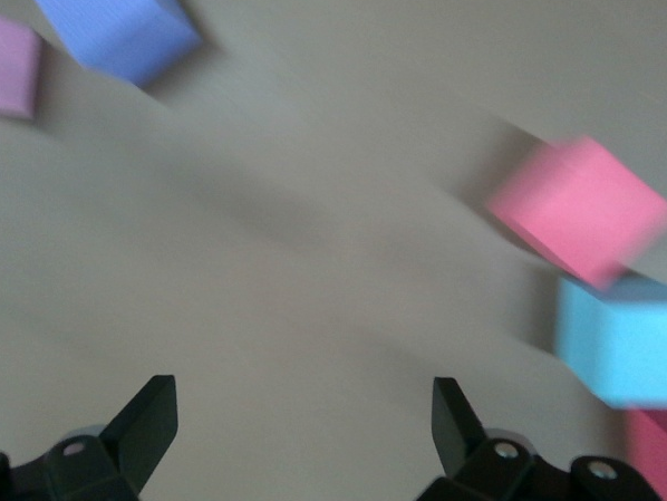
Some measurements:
[request] If you sort the pink block @ (5, 46) and the blue block @ (118, 18) by negative x ascending, which is at index 0, the blue block @ (118, 18) or the pink block @ (5, 46)?
[reply] The blue block.
[request] If the blue block @ (118, 18) and the pink block @ (5, 46) swapped places, would the blue block @ (118, 18) end up farther left in the picture?
[reply] Yes.
